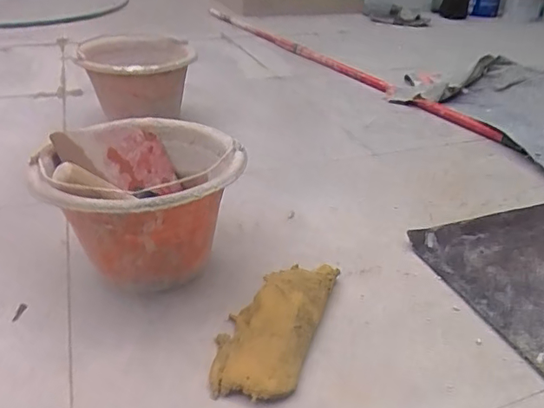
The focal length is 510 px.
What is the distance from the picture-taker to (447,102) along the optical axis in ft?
4.340

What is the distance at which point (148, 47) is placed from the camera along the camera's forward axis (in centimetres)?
109.1

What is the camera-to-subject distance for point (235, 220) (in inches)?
31.85

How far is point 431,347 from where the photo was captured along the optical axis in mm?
574

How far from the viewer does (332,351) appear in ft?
1.869

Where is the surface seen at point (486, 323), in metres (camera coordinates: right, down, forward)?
(0.260, 0.145, 0.599)

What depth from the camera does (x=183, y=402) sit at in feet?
1.672

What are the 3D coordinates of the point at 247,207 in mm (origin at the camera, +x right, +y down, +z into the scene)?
(-40, 7, 854)

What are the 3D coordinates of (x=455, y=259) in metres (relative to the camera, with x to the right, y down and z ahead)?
(0.261, 0.080, 0.706)

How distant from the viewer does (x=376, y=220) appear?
0.804 meters

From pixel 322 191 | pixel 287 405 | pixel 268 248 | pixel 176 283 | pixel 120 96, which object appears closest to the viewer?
pixel 287 405

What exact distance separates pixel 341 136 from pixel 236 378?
720 millimetres

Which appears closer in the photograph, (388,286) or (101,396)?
(101,396)

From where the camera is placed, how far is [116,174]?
677 millimetres

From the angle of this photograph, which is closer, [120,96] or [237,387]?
[237,387]

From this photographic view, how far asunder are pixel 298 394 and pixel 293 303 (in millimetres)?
107

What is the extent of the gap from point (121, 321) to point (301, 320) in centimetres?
21.5

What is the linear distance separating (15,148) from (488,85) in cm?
129.8

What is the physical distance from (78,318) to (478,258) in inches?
21.11

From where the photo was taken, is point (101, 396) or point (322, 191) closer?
point (101, 396)

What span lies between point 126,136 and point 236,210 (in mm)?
226

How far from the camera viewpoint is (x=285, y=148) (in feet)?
3.200

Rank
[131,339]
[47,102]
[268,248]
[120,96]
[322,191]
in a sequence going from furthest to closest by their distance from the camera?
[47,102] → [120,96] → [322,191] → [268,248] → [131,339]
